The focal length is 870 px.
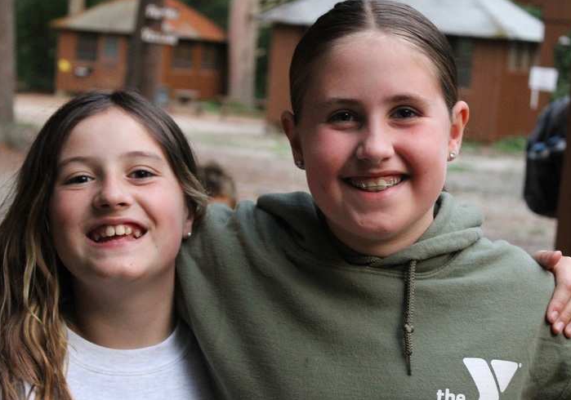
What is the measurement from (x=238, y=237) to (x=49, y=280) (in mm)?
401

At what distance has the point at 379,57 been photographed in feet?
5.23

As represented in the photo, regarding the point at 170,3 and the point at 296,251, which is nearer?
the point at 296,251

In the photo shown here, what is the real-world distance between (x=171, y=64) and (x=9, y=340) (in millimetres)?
31729

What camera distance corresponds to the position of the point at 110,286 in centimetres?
174

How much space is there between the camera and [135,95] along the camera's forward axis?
1886 millimetres

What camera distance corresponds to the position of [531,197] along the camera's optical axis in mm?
4252

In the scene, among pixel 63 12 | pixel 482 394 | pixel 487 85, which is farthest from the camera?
pixel 63 12

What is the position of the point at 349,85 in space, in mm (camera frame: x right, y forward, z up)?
(117, 1593, 211)

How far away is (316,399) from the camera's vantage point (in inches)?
63.1

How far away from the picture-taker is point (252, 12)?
31.6 metres

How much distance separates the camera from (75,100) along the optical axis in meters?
1.86

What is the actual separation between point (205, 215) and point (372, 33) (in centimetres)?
57

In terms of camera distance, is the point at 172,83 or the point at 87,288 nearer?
the point at 87,288

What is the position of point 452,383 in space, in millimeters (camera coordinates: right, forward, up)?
(301, 1566, -331)

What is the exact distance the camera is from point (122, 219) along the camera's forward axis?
170 cm

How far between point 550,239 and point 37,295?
863 cm

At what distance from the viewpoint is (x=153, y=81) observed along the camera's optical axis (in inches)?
575

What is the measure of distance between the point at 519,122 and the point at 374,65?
911 inches

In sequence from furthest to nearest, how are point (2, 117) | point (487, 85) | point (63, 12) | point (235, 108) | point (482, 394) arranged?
point (63, 12) → point (235, 108) → point (487, 85) → point (2, 117) → point (482, 394)

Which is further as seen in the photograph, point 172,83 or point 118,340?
point 172,83

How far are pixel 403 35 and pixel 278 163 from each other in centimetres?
1341

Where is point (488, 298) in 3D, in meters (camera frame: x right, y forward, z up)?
(0.38, 1.63, -0.18)
